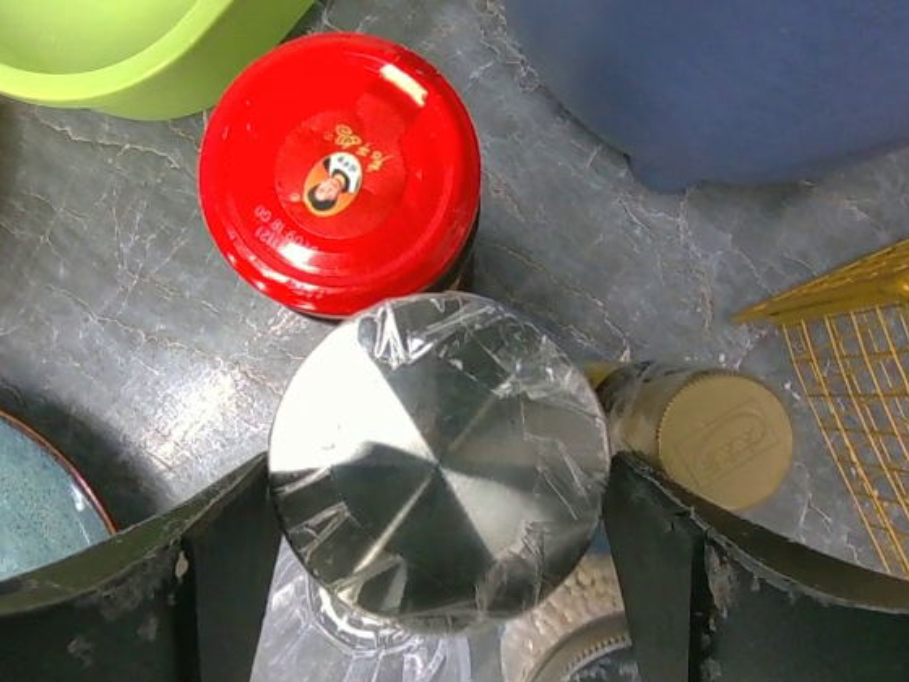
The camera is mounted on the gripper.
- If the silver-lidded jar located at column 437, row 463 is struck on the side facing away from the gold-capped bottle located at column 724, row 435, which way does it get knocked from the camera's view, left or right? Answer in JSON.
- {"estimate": "right"}
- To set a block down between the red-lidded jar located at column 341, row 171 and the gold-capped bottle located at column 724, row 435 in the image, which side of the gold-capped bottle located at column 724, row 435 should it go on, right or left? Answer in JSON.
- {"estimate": "left"}
